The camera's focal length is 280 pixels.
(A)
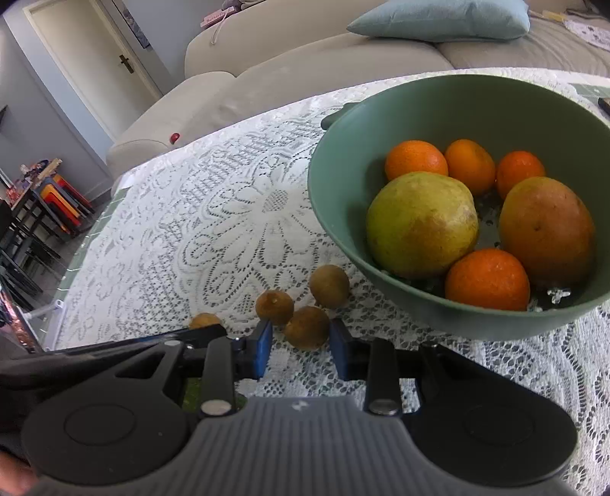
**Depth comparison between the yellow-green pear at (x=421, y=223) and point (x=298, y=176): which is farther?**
Point (x=298, y=176).

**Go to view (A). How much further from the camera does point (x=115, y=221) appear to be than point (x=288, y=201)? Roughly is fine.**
About 21 cm.

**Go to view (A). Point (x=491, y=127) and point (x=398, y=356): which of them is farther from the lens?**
Point (x=491, y=127).

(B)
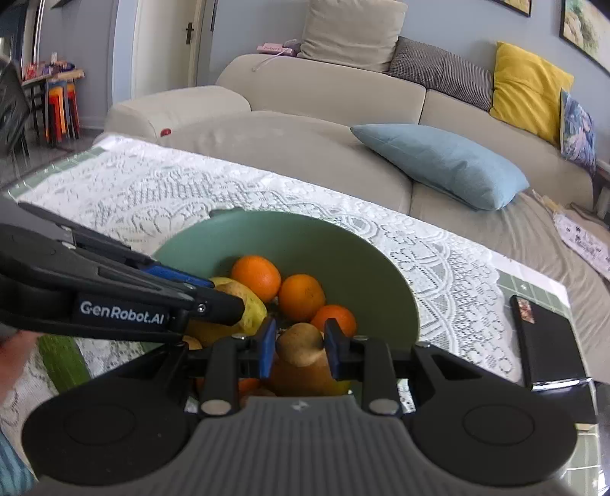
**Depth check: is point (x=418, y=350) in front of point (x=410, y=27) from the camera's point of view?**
Yes.

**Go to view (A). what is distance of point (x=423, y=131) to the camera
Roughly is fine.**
About 19 cm.

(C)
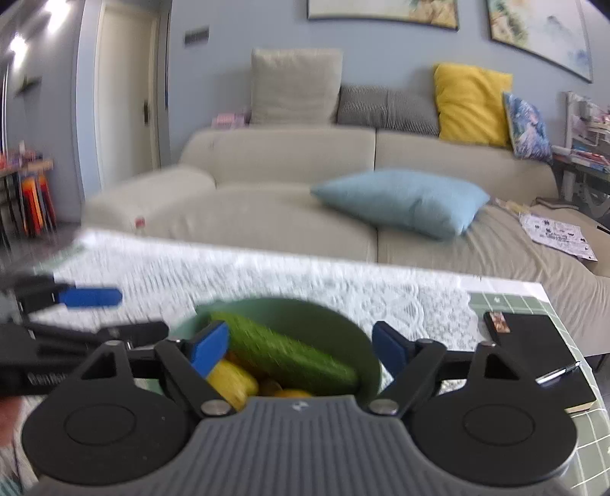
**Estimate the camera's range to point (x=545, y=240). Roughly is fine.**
About 65 cm.

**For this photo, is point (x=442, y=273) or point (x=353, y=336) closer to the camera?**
Point (x=353, y=336).

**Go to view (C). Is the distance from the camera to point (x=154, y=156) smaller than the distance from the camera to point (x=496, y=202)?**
No.

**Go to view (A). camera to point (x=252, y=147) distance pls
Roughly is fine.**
About 40 cm.

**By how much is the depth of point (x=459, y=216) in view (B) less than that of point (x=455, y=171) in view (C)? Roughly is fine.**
53 cm.

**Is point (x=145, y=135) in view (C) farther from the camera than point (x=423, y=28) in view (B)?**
Yes.

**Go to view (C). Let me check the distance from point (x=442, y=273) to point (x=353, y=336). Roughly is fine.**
About 35 cm.

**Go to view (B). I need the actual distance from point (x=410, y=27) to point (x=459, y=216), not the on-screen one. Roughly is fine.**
About 107 cm.

